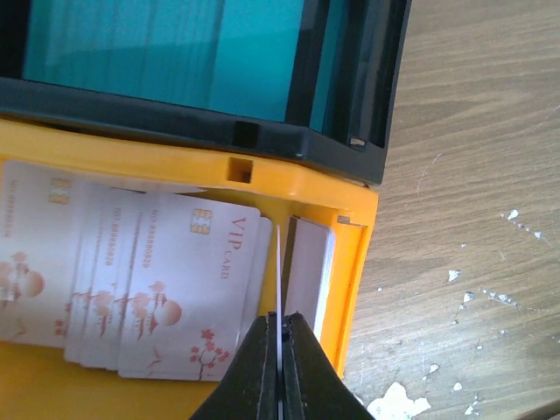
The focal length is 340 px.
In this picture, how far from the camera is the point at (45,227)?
It's 0.158 m away.
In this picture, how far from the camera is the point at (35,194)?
It's 0.157 m away.
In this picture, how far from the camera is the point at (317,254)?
It's 0.127 m away.
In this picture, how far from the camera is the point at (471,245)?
It's 0.182 m away.
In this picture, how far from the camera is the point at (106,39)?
It's 0.157 m away.
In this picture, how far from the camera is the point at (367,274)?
It's 0.181 m away.
